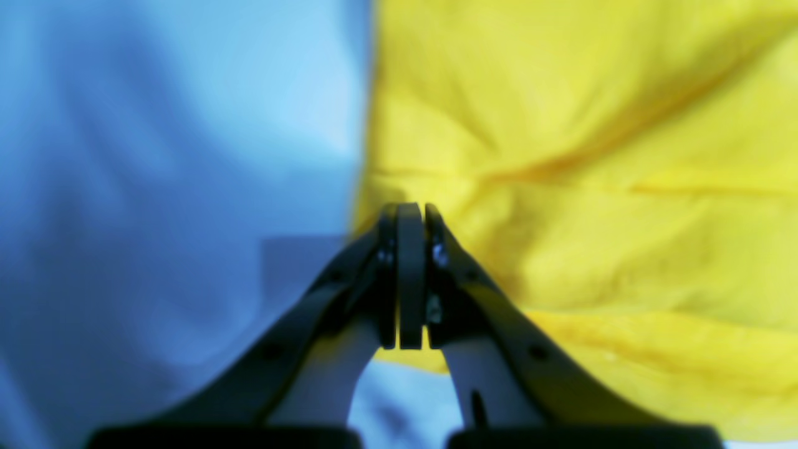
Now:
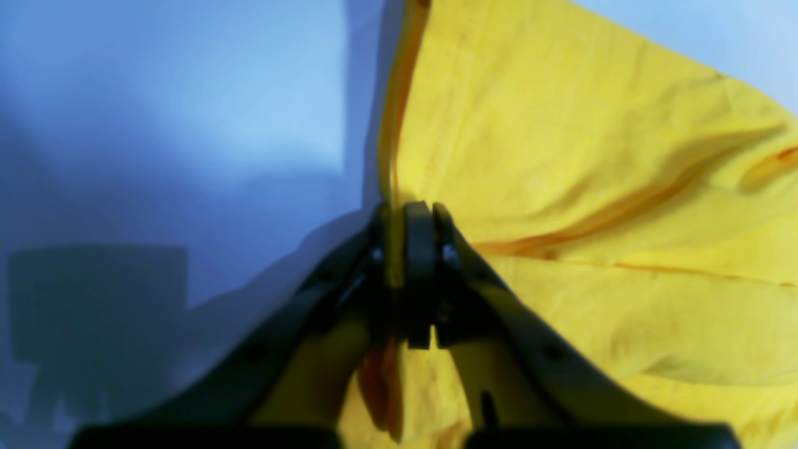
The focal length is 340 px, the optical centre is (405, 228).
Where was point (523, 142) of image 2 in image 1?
[507, 98]
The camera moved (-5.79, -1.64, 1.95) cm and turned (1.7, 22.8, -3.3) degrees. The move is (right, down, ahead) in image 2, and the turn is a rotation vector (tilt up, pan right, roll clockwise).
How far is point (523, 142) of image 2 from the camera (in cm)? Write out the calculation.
In image 1: (507, 98)
Lens distortion: small
With the camera's turn undone = (507, 98) rotated by (-1.7, -22.8, 3.3) degrees = (375, 116)
Shift in x = 375 - 523 = -148 px
Pixels from centre = 375 - 405 = -30 px
Depth = (focal length × move right - pixels from centre × move ahead) / shift = (340 × (-5.79) - (-30) × 1.95) / (-148) = (-1968.6 - (-58.5)) / (-148) = -1910.1 / (-148) = 12.9 cm
